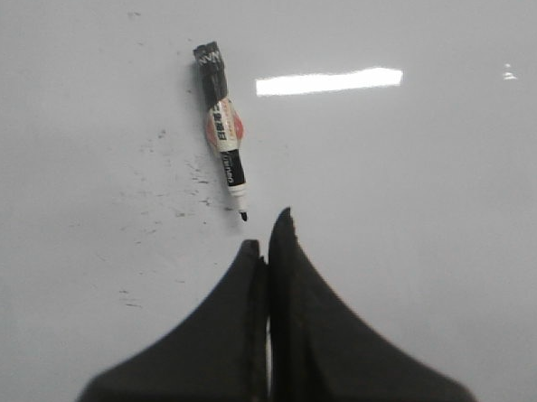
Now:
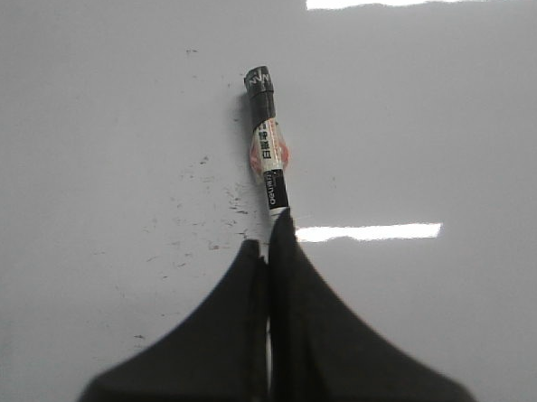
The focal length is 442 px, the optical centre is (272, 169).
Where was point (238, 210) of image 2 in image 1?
[199, 180]
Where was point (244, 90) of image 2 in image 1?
[194, 60]
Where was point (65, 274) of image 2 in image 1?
[46, 246]
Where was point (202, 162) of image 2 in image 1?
[159, 136]
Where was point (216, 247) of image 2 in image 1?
[182, 214]
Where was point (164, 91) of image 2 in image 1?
[111, 63]
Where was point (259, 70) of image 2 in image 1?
[208, 47]
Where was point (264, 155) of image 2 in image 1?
[219, 136]
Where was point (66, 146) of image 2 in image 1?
[20, 128]
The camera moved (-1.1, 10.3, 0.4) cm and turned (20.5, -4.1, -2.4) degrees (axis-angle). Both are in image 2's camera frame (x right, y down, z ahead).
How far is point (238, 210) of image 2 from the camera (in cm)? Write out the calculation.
In image 1: (199, 180)
Lens distortion: small
Without the rotation = (199, 180) rotated by (-20.5, 4.1, 2.4) degrees = (223, 343)
Disparity in y = 343 − 210 = 133 px
Pixels from centre = 343 − 169 = 174 px
Depth = (focal length × move down − pixels from centre × move ahead) / disparity = (442 × 10.3 − 174 × 0.4) / 133 = (4552.6 − 69.6) / 133 = 4483 / 133 = 33.7 cm
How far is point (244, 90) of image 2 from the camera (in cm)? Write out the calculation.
In image 1: (194, 60)
Lens distortion: small
Without the rotation = (194, 60) rotated by (-20.5, 4.1, 2.4) degrees = (229, 218)
Disparity in y = 218 − 90 = 128 px
Pixels from centre = 218 − 169 = 49 px
Depth = (focal length × move down − pixels from centre × move ahead) / disparity = (442 × 10.3 − 49 × 0.4) / 128 = (4552.6 − 19.6) / 128 = 4533 / 128 = 35.4 cm
